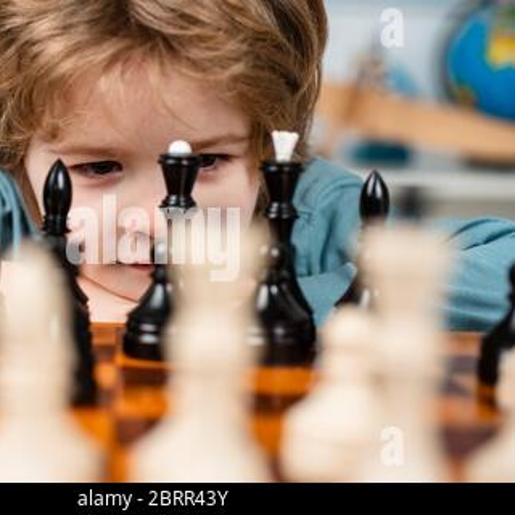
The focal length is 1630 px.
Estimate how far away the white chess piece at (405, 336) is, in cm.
54.7
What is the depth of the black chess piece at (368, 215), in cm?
67.4
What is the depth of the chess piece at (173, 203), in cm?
63.7
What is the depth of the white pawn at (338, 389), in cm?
54.1
